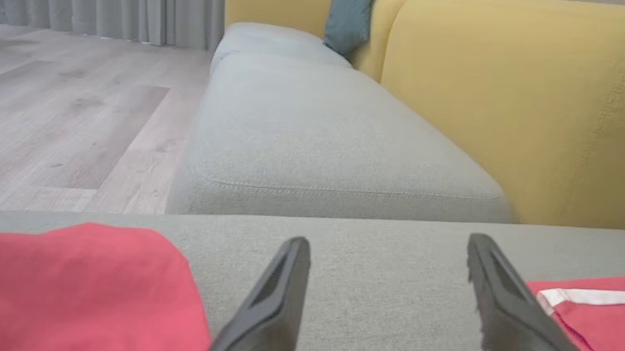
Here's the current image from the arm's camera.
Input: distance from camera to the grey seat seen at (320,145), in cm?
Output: ~68.8 cm
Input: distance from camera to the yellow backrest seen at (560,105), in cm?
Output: ~63.8 cm
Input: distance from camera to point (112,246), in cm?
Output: ~24.6 cm
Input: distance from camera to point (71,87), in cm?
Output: ~207.2 cm
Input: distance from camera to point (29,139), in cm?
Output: ~146.6 cm
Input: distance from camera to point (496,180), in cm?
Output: ~78.2 cm
